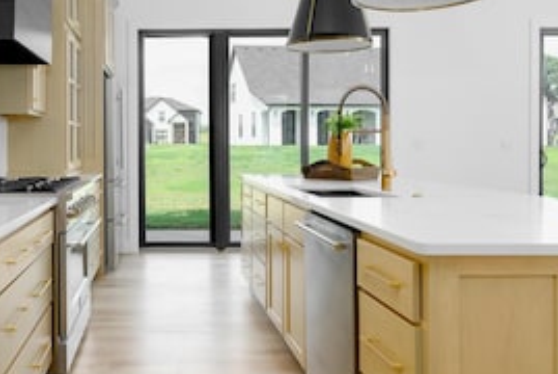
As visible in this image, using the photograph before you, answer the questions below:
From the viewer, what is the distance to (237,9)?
18.7 ft

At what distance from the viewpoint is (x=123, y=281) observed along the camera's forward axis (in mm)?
4435

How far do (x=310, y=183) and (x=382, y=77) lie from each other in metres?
2.98

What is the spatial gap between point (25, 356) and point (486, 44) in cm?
559

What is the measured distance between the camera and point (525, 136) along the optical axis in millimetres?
6271

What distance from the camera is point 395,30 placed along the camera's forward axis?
598cm

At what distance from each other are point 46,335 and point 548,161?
5.65 meters

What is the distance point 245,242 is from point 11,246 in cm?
269

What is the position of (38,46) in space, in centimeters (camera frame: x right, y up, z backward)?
(-133, 78, -290)

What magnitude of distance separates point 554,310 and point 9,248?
1.58 metres

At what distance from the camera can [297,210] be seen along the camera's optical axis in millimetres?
2697

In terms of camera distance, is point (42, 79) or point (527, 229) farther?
point (42, 79)

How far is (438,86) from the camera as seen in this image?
6138 millimetres

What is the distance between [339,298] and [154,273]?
2.97 metres

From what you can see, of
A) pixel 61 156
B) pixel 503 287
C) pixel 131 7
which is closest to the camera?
pixel 503 287

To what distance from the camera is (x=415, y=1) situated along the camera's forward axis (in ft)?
8.62

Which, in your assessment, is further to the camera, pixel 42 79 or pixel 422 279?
pixel 42 79

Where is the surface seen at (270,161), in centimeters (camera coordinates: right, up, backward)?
(-12, 30, -599)

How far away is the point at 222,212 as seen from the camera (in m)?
5.85

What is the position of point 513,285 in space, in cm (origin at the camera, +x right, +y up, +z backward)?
(58, -24, -151)

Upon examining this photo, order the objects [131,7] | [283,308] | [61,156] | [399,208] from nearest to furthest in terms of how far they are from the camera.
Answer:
[399,208] < [283,308] < [61,156] < [131,7]

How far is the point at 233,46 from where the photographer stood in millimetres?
5791

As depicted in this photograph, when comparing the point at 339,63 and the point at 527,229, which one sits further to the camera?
the point at 339,63
